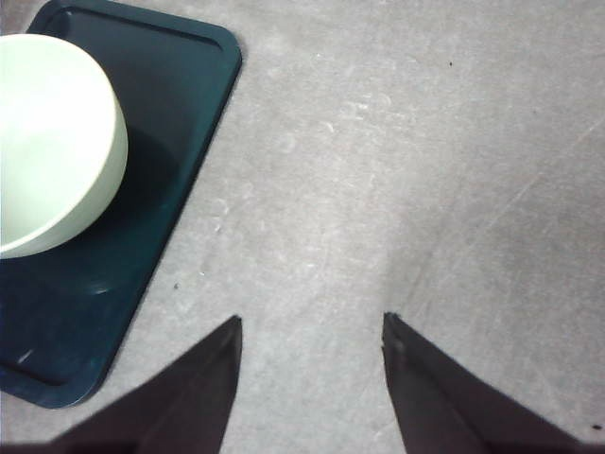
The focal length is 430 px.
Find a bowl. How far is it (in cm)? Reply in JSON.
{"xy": [63, 139], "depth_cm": 28.4}
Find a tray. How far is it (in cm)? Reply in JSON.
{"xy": [70, 298], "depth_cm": 26.0}
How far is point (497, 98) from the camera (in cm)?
29.0
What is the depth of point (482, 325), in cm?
24.8
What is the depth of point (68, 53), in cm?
24.8
